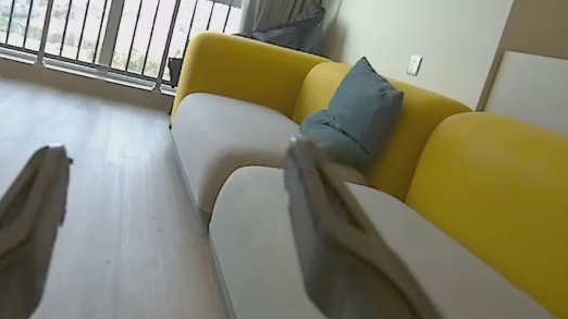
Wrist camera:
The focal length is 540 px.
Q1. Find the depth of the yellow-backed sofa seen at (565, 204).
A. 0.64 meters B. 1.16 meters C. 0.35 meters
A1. B

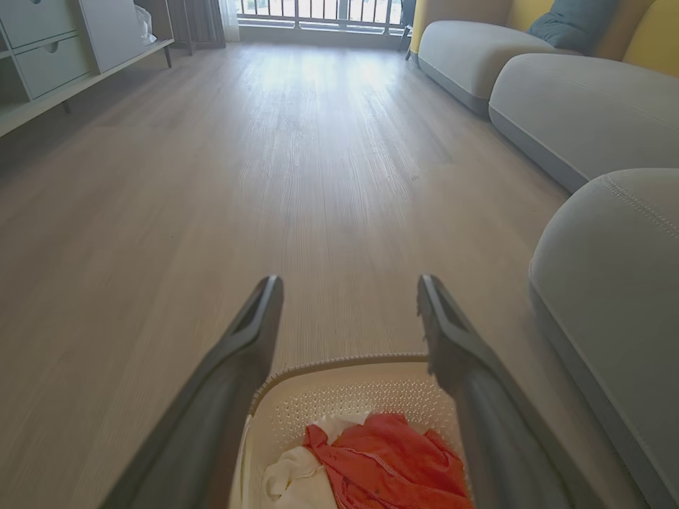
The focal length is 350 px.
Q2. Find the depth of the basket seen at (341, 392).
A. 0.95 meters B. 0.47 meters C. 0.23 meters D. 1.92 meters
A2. B

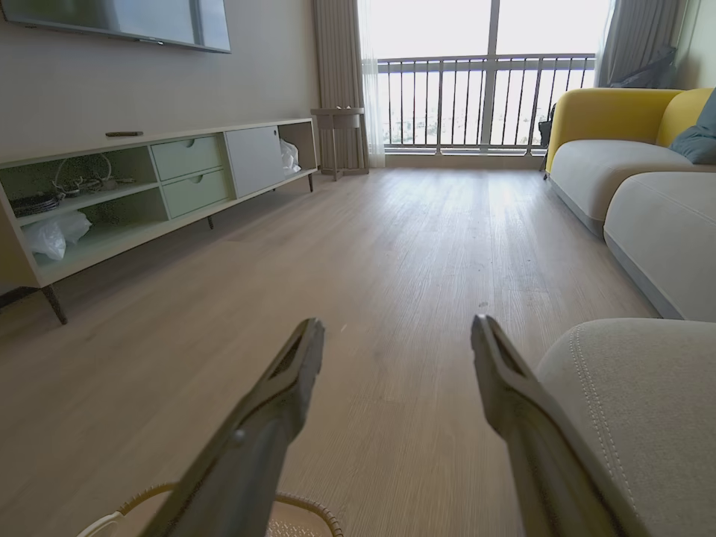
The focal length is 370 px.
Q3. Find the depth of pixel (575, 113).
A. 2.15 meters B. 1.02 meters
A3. A

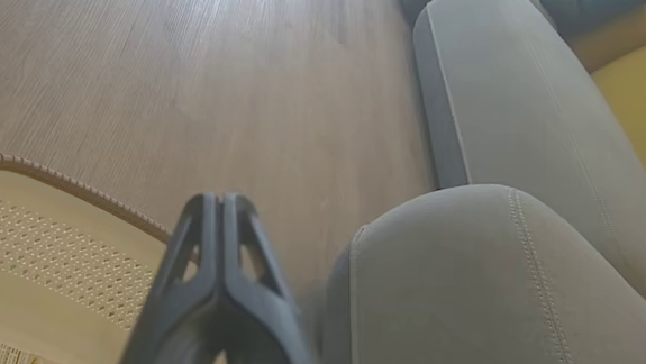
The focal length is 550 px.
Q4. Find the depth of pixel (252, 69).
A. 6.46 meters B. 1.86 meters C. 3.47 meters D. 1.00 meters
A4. D

